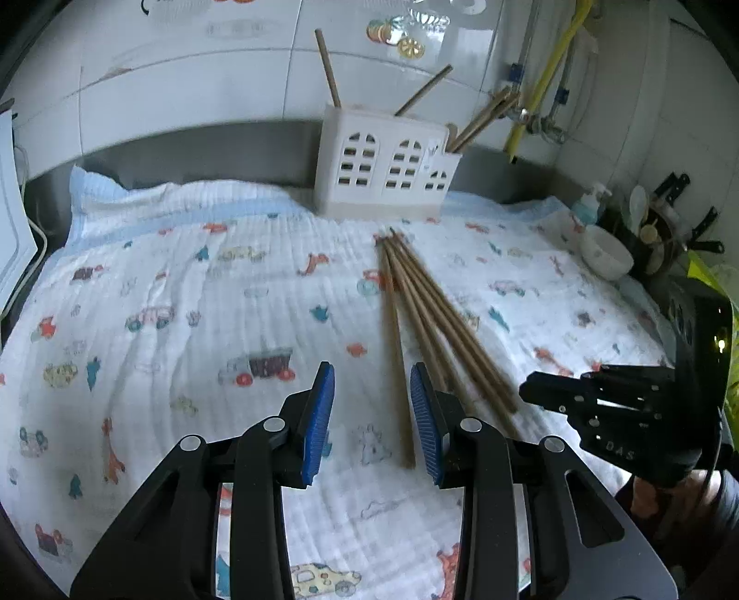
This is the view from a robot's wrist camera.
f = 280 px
From where this photo was taken, how far away is the spot at (306, 213)? Report lengths in inches. Format: JSON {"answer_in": 13.8}
Which lies at the greater depth: the spot at (555, 100) or the spot at (390, 281)? Format: JSON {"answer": "spot at (555, 100)"}
If I drew a straight line from the spot at (272, 348) to the spot at (306, 213), how long would it be? Report lengths in inches. Format: JSON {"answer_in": 8.4}
Which would the camera see as farther away: the spot at (543, 436) or the spot at (321, 268)? Format: JSON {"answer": "spot at (321, 268)"}
What depth would a depth sensor at the camera report for the spot at (272, 348)? Report lengths in inches. Format: JSON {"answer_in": 7.8}
If you stretched a string from the spot at (311, 275) straight to the spot at (321, 268), how long would it be? Report lengths in inches. Format: JSON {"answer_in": 0.6}
What's the range from the camera to the spot at (311, 275)? Report lengths in inches. Format: JSON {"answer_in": 10.4}
